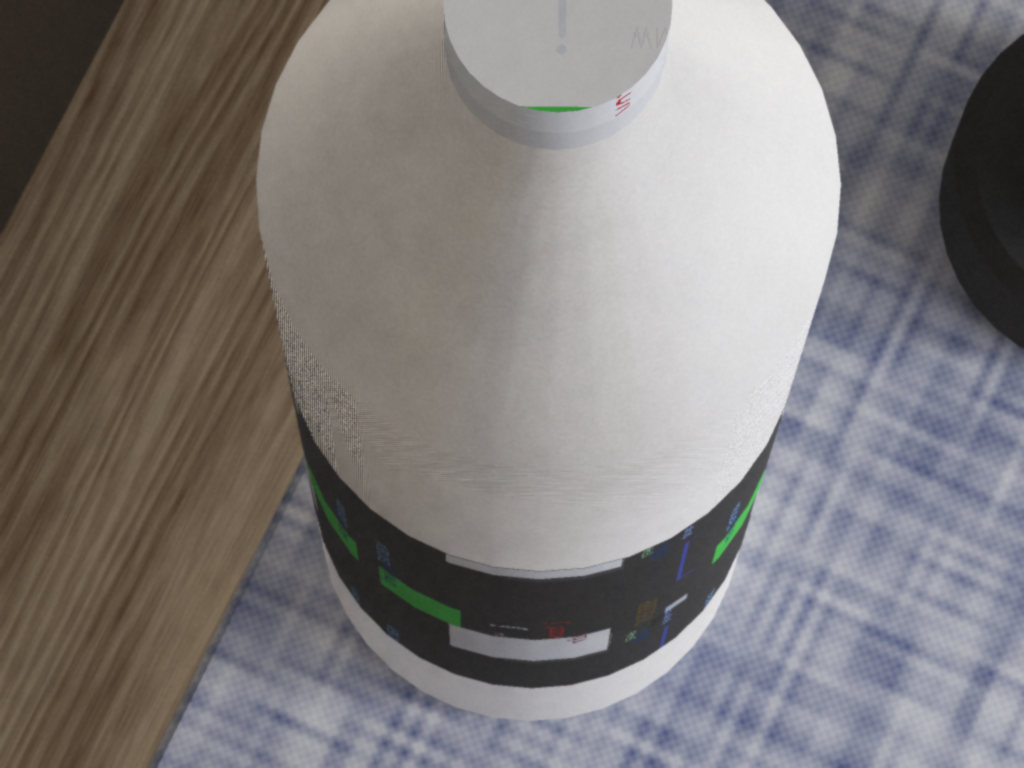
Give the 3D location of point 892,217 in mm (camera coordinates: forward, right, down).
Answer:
(821, 81, -36)

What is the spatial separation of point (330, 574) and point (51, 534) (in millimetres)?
645

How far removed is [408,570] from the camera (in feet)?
2.213

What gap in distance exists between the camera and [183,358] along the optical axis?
144.0cm

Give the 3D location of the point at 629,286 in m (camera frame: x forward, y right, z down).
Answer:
(0.543, 0.017, -0.014)

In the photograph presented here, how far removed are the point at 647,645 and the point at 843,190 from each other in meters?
0.130

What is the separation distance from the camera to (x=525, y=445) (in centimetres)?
56.5

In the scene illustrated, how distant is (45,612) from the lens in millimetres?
1416

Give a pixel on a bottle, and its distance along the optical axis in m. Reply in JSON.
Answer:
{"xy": [542, 322], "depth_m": 0.545}

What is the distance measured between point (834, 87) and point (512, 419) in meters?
0.284

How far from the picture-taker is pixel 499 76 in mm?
500

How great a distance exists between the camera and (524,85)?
1.640 ft

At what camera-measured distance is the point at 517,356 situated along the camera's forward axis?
551mm

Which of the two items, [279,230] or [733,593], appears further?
[733,593]

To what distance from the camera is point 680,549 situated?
662mm

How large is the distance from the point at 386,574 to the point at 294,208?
0.141 meters

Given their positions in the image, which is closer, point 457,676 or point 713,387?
point 713,387

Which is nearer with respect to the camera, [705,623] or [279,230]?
[279,230]
